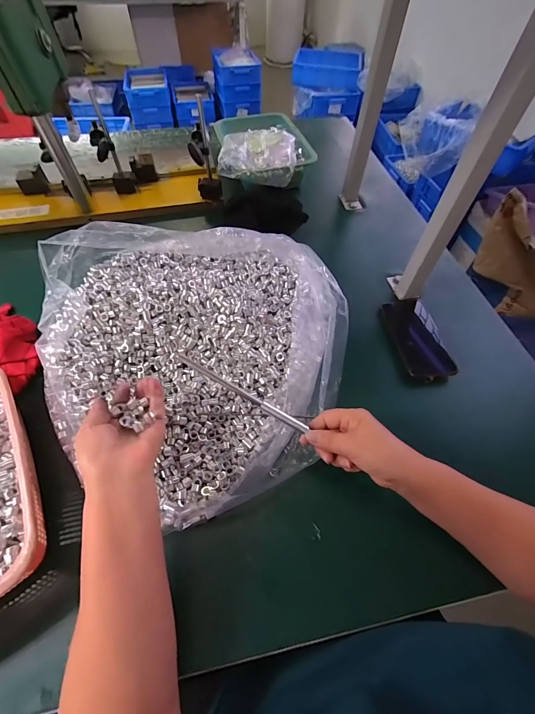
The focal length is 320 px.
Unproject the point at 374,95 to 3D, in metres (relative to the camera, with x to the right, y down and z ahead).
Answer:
(0.190, -0.465, 0.575)

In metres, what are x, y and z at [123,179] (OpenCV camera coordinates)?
(-0.320, -0.394, 0.716)

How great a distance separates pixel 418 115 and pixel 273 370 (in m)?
1.38

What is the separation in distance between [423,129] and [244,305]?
4.099 ft

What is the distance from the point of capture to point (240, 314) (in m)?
0.49

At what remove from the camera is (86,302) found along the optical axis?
507 millimetres

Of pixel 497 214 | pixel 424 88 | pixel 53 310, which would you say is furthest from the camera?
pixel 424 88

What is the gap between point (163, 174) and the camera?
785mm

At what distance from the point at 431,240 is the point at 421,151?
105.5 centimetres

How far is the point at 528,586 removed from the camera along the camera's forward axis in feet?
1.09

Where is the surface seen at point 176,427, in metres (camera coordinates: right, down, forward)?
(-0.123, 0.096, 0.439)

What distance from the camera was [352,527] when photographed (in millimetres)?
422

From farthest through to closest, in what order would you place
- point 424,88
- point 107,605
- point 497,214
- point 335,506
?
point 424,88 > point 497,214 > point 335,506 > point 107,605

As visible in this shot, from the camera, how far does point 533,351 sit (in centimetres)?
128.3

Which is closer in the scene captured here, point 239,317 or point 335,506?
point 335,506

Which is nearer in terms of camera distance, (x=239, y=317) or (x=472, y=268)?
(x=239, y=317)

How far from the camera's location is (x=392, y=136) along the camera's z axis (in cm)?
166.6

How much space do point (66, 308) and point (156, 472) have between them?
299 millimetres

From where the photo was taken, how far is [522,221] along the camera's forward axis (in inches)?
41.97

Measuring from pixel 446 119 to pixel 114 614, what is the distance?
62.93 inches

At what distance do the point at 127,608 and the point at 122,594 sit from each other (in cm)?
1.1

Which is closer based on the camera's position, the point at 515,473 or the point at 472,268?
the point at 515,473

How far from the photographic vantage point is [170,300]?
509mm
